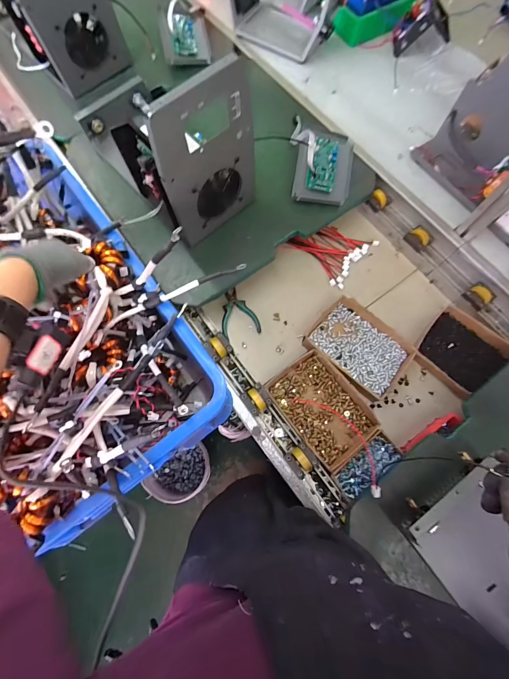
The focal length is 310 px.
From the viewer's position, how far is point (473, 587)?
1.796 feet

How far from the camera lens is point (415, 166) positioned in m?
0.80

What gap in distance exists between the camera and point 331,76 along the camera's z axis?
0.91 meters

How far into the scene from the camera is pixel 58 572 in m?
1.16

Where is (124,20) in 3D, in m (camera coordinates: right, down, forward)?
(-0.405, -0.994, 0.974)

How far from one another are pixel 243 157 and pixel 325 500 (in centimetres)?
70.3

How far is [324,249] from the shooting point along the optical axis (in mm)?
822

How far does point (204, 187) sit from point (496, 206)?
1.956 ft

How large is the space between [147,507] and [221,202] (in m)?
1.15

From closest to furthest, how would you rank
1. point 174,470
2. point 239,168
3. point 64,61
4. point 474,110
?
1. point 239,168
2. point 474,110
3. point 64,61
4. point 174,470

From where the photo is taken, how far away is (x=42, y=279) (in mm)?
330

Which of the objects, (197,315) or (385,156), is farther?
(385,156)

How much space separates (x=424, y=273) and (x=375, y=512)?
1.899ft

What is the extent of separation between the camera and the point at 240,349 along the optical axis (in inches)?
28.83

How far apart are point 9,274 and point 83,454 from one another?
9.19 inches

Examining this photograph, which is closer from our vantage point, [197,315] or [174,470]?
[197,315]

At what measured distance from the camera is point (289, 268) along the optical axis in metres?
0.79

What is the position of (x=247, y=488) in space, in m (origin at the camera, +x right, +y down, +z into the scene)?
(-0.014, 0.292, 0.611)

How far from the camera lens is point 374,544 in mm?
550

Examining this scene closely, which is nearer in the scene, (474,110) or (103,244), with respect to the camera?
(103,244)

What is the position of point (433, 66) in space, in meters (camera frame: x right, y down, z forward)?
(0.522, -0.795, 0.911)

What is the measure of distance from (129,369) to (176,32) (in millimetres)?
1010

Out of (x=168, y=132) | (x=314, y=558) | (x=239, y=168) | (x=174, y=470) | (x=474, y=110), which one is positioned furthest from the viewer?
(x=174, y=470)
